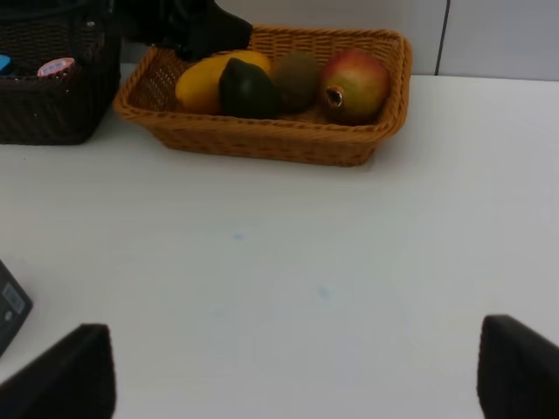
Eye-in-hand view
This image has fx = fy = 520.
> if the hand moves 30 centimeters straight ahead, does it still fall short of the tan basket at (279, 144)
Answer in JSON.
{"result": true}
